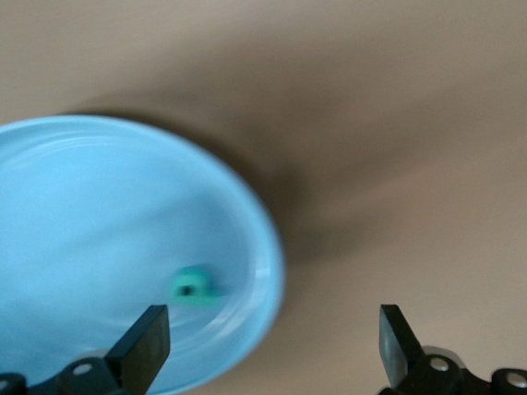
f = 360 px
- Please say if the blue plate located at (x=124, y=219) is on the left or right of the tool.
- left
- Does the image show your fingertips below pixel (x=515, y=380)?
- no
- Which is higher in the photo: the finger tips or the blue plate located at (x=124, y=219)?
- the blue plate located at (x=124, y=219)
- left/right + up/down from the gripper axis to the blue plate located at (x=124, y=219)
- left by 92 mm / up by 34 mm
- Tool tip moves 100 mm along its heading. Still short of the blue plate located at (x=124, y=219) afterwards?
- no
